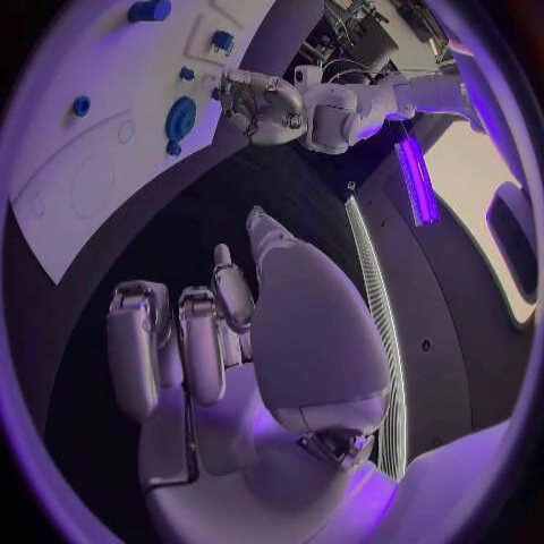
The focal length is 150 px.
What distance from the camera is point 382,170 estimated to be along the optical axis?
1.990 m

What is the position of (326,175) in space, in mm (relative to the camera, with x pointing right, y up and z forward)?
(1065, 1413, 2452)

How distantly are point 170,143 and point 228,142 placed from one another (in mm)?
313

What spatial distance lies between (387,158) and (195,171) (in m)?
3.177

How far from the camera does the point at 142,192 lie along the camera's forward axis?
19.3 centimetres

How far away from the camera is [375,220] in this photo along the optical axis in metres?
1.807

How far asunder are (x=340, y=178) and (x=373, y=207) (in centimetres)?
83.3

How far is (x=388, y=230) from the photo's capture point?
1550 mm

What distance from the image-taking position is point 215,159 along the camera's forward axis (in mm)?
428

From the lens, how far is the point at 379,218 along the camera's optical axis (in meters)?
1.759

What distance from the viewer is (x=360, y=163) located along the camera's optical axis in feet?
7.218

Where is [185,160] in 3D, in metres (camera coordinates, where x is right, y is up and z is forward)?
(-0.182, 0.196, 0.271)

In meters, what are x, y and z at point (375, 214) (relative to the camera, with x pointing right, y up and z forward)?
(1.562, 0.669, 1.846)

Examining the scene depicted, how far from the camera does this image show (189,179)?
344 millimetres

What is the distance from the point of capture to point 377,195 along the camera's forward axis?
1918mm
